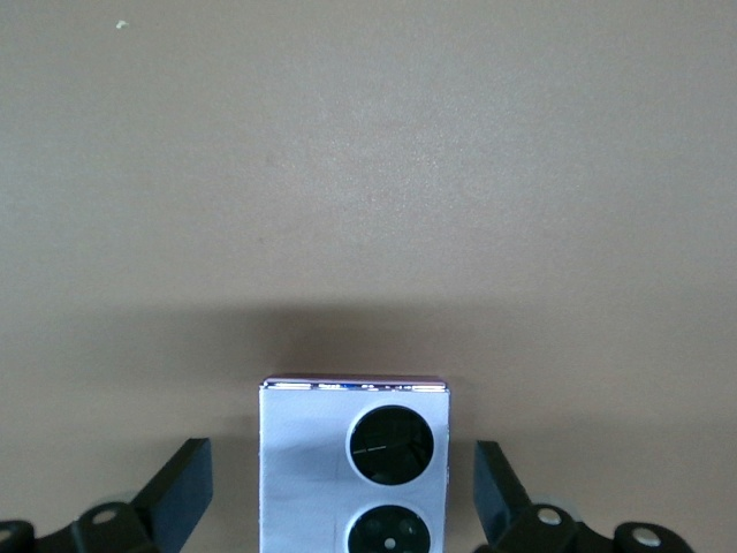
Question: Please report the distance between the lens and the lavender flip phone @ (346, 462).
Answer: 0.172 m.

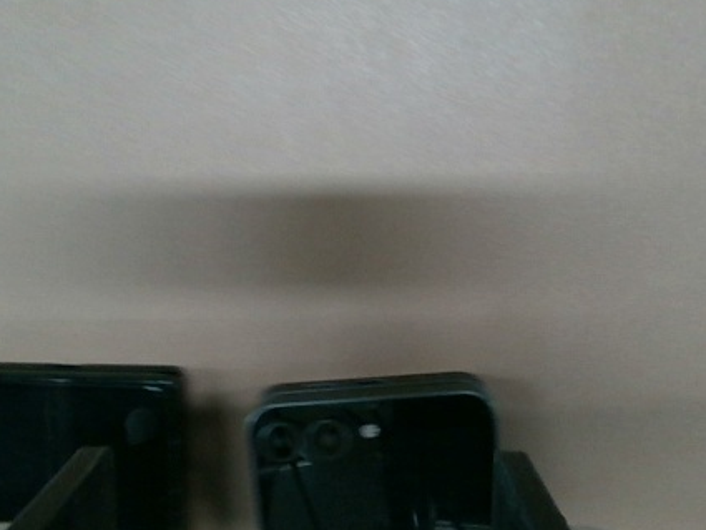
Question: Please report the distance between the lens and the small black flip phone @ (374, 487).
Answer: 0.187 m.

